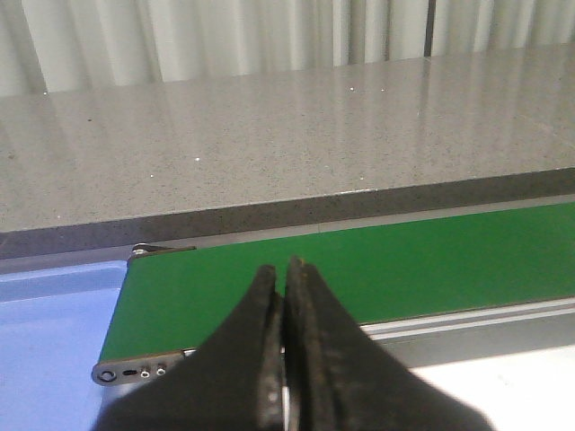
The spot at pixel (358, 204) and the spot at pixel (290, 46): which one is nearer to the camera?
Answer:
spot at pixel (358, 204)
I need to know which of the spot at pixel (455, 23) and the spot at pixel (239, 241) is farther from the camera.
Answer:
spot at pixel (455, 23)
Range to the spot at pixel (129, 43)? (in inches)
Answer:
42.9
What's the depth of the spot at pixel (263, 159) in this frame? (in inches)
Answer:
26.4
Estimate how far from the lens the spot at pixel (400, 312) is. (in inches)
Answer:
16.3
